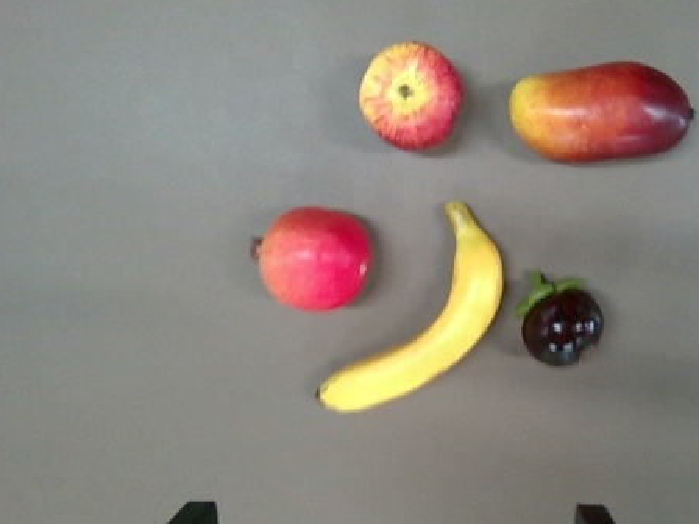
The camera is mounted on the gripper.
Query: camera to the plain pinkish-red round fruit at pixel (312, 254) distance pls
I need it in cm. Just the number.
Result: 41.5
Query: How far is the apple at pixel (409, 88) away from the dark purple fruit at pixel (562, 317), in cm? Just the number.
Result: 18.8
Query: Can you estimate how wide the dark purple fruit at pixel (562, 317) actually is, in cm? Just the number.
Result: 5.9
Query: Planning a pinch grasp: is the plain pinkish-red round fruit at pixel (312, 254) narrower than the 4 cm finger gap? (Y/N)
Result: N
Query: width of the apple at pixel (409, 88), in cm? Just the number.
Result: 6.6
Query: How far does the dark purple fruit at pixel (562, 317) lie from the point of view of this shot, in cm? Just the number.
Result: 43.1
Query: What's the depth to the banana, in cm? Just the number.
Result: 46.4
